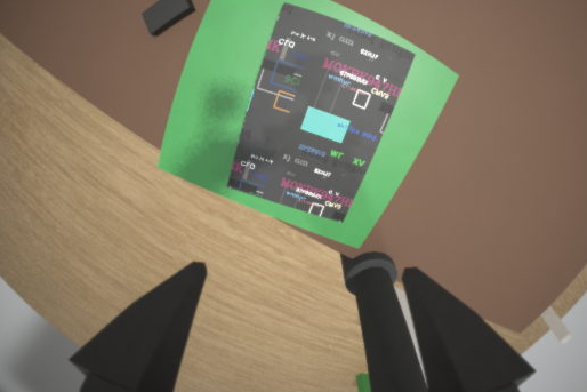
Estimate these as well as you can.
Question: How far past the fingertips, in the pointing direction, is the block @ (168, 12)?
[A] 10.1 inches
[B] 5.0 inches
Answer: [A]

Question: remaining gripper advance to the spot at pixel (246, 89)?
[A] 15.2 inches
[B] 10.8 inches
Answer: [B]

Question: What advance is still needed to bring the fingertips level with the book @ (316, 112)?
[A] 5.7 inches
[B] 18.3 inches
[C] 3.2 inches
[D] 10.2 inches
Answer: [D]

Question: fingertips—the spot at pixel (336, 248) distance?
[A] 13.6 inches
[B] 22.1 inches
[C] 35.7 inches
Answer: [A]

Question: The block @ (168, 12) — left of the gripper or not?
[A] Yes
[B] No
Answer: [A]

